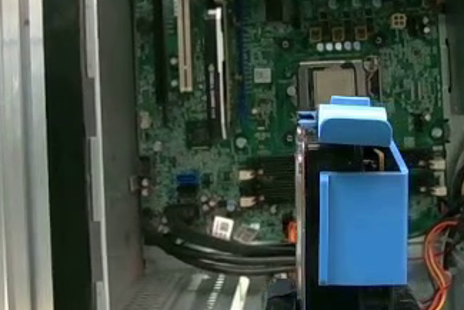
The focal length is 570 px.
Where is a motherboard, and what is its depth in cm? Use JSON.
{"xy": [266, 22], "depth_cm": 45.3}
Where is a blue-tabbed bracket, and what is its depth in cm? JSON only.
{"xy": [363, 207], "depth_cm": 12.6}
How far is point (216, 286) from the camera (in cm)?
39.9
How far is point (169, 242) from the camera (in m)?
0.397
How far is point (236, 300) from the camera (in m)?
0.367
